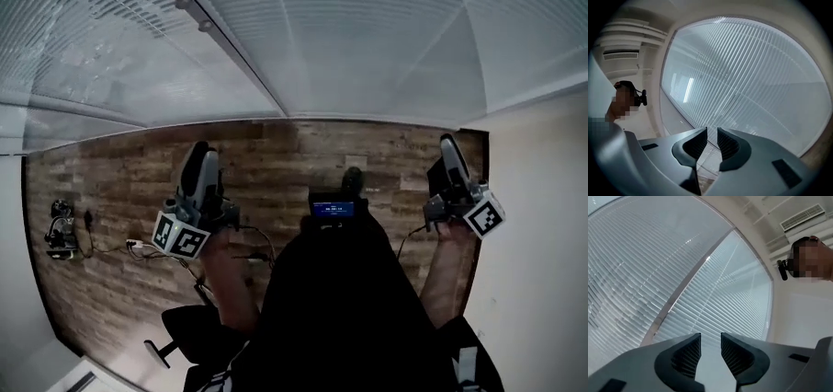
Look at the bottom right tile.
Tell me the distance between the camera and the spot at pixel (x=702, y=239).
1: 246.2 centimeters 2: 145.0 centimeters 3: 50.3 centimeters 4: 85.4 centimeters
3
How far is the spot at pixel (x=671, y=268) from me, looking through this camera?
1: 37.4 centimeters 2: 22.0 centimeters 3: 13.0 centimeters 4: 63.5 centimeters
1
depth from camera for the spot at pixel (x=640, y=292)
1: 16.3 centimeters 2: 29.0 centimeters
2
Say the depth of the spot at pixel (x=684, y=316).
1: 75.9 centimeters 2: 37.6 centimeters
2
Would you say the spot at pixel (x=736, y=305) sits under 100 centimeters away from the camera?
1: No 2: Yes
2
